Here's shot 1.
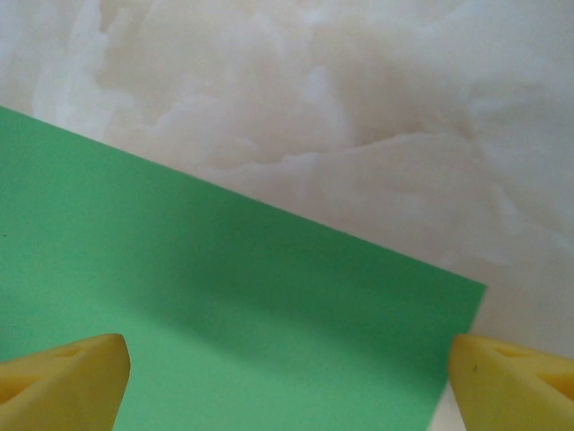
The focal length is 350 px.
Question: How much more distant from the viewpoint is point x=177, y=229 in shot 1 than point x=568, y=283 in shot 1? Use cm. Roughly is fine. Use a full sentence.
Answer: Along the optical axis, point x=177, y=229 in shot 1 is offset behind point x=568, y=283 in shot 1 by 2 cm.

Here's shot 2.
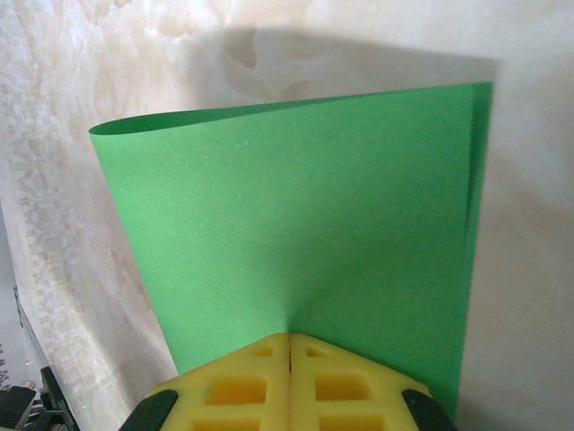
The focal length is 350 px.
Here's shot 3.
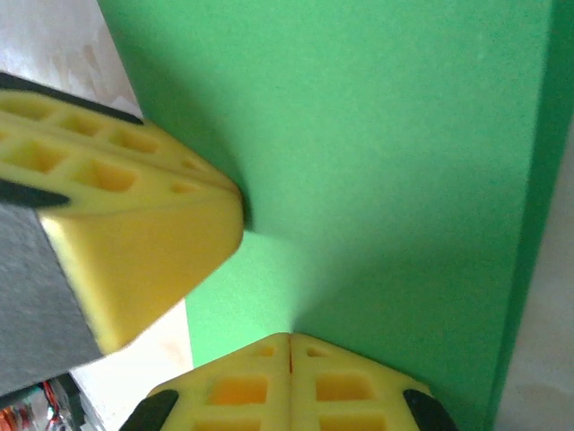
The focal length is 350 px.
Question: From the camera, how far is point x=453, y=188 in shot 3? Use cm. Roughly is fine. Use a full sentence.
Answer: The depth of point x=453, y=188 in shot 3 is 5 cm.

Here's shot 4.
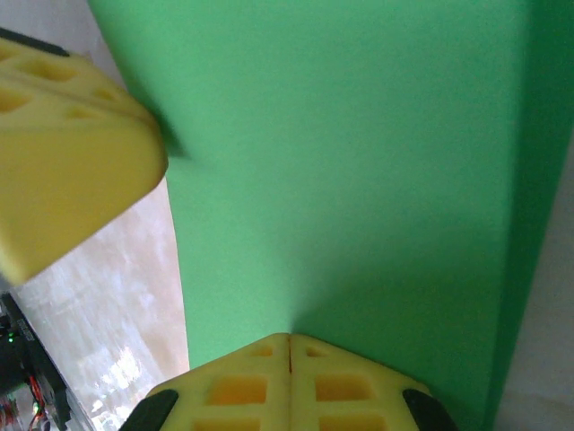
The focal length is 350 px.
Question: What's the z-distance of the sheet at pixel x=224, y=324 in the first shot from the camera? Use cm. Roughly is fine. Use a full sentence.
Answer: The depth at the sheet at pixel x=224, y=324 in the first shot is 11 cm.

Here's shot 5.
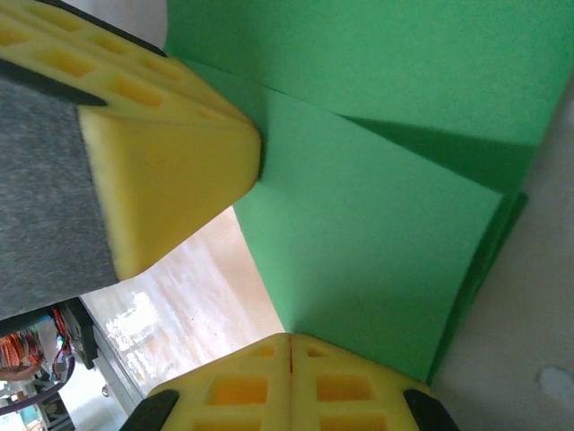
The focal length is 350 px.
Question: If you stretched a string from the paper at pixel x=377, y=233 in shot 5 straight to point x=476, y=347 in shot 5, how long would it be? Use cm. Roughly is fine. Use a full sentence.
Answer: The vector from the paper at pixel x=377, y=233 in shot 5 to point x=476, y=347 in shot 5 has a length of 3 cm.

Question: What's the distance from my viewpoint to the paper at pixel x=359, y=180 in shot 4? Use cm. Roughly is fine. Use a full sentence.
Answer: From the lens, the paper at pixel x=359, y=180 in shot 4 is about 7 cm away.

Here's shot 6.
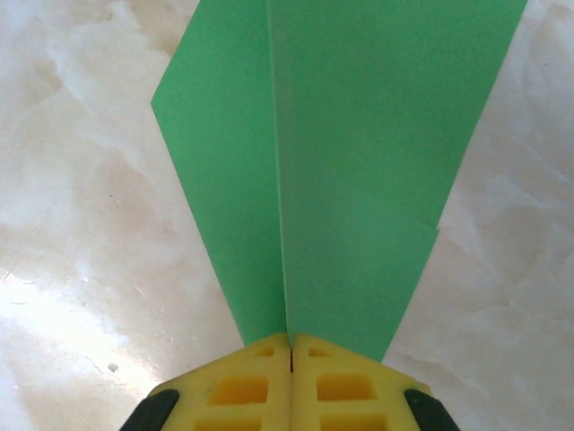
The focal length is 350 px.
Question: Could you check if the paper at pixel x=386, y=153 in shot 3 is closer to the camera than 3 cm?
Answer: no

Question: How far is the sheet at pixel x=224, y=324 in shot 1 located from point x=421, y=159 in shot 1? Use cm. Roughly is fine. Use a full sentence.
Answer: The distance separating the sheet at pixel x=224, y=324 in shot 1 and point x=421, y=159 in shot 1 is roughly 8 cm.

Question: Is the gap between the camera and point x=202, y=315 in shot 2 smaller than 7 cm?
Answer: no

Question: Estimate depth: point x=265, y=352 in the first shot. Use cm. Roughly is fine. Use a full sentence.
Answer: The range from the camera to point x=265, y=352 in the first shot is 11 cm.

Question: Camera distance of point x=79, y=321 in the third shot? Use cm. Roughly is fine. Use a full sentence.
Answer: Relative to the camera, point x=79, y=321 in the third shot sits at a depth of 6 cm.

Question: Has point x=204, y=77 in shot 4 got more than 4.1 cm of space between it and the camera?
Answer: yes

